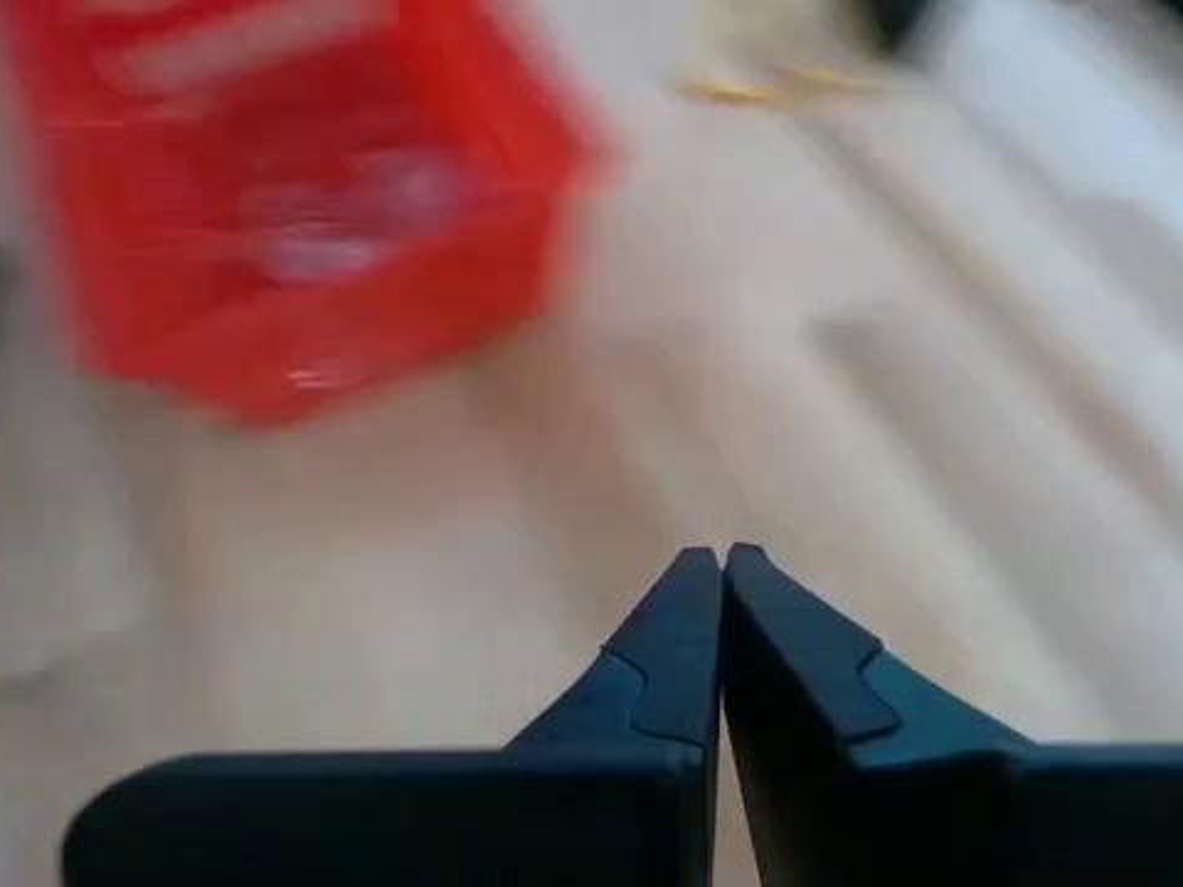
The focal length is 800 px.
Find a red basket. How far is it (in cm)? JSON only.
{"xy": [316, 156], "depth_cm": 24.6}
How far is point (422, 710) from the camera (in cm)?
17.9
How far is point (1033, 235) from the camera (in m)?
0.239
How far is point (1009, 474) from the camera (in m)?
0.206
